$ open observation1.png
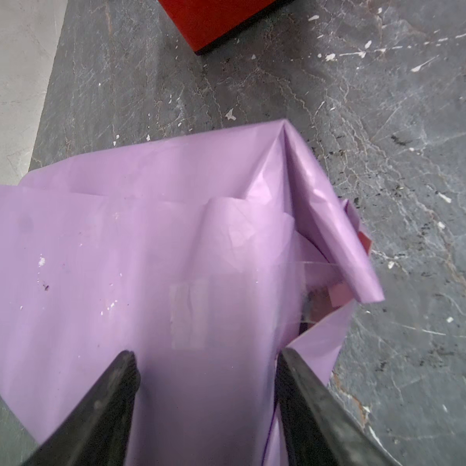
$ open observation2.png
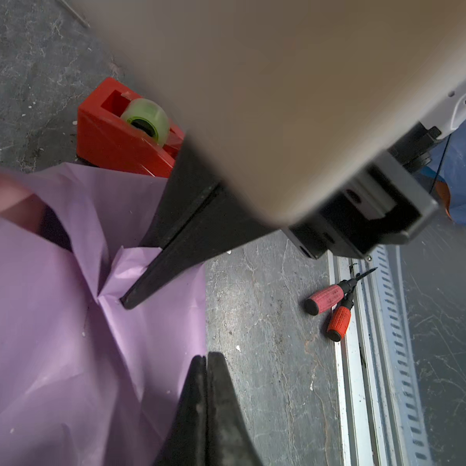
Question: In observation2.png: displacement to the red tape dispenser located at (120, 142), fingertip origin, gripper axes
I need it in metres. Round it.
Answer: 0.08 m to the left / 0.04 m up / 0.20 m forward

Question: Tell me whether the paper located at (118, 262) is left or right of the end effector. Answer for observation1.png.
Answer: left

